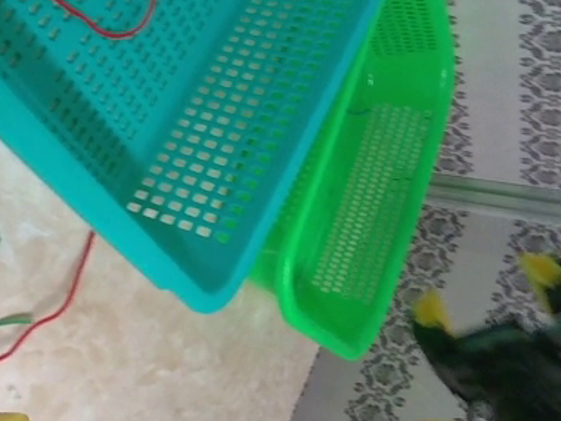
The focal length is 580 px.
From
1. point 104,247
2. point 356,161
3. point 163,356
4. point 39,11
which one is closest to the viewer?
point 39,11

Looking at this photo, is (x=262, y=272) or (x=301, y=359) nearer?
(x=262, y=272)

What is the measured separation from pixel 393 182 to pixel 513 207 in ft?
0.864

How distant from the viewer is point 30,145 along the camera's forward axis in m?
0.210

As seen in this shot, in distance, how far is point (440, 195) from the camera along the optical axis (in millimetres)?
912

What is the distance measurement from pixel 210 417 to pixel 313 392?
0.291 meters

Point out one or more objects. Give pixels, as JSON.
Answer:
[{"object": "red cable", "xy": [117, 34]}]

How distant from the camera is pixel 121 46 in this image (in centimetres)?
37.3

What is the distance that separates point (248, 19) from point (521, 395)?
0.331m

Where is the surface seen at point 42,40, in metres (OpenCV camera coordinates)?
(-0.135, -0.096, 0.320)

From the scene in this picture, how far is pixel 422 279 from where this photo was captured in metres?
0.863

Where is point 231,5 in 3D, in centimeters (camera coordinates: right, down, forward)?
(-4.0, -16.2, 46.3)

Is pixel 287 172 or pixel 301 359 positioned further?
pixel 301 359

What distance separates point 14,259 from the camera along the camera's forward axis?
1.085 ft

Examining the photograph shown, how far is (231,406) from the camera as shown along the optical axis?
1.941ft

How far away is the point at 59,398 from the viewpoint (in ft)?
1.248

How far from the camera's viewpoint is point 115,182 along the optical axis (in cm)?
38.8

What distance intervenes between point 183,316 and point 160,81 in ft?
0.657
